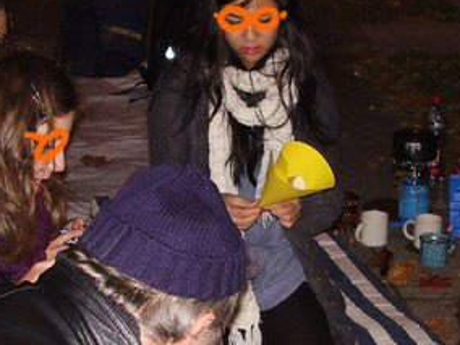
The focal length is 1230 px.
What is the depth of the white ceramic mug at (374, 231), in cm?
632.8
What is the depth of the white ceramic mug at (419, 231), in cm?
626.6
